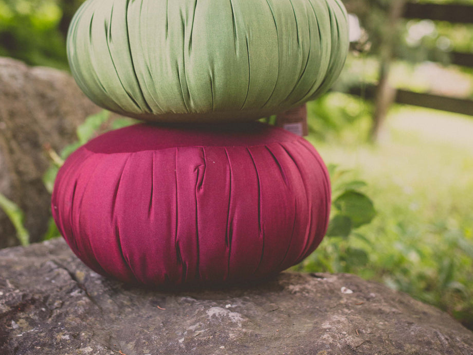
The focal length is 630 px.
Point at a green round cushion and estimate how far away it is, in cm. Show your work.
Pixel: (207, 47)
Endpoints: (69, 51), (347, 40)
Size in the image = √((347 − 69)² + (51 − 40)²) = 278 px
Real size ≈ 32.4 cm
Depth = focal length × real size / size in the image = 630 × 32.4 / 278 = 73.4 cm
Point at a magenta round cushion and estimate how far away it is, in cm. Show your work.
Pixel: (192, 202)
Endpoints: (52, 205), (329, 198)
Size in the image = √((329 − 52)² + (205 − 198)²) = 277 px
Real size ≈ 33.3 cm
Depth = focal length × real size / size in the image = 630 × 33.3 / 277 = 75.7 cm
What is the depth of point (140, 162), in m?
0.759
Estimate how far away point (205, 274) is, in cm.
75.1
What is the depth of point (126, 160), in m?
0.767
